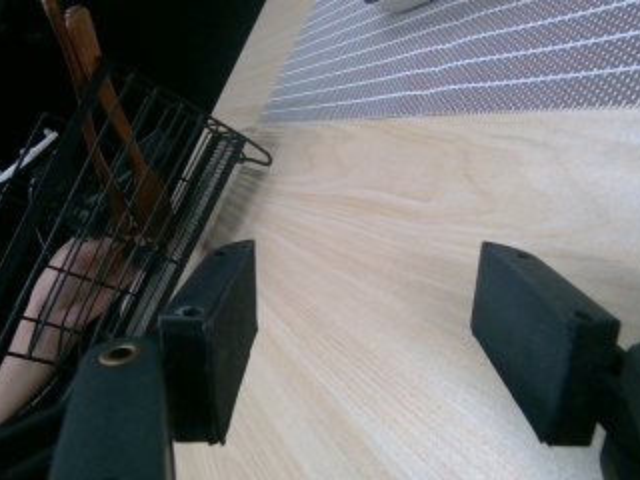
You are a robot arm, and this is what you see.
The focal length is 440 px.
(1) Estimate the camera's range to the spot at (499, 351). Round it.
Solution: The depth of the spot at (499, 351) is 9 centimetres.
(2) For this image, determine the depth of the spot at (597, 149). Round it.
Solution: In camera coordinates, the spot at (597, 149) has a depth of 13 centimetres.
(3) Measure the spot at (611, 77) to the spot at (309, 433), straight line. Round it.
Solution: The distance from the spot at (611, 77) to the spot at (309, 433) is 17 centimetres.
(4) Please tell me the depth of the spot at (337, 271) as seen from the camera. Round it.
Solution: The camera is separated from the spot at (337, 271) by 21 centimetres.
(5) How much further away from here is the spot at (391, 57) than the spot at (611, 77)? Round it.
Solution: Subtracting the depth of the spot at (611, 77) from that of the spot at (391, 57) gives 12 centimetres.
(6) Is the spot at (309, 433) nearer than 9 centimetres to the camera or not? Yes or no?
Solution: no
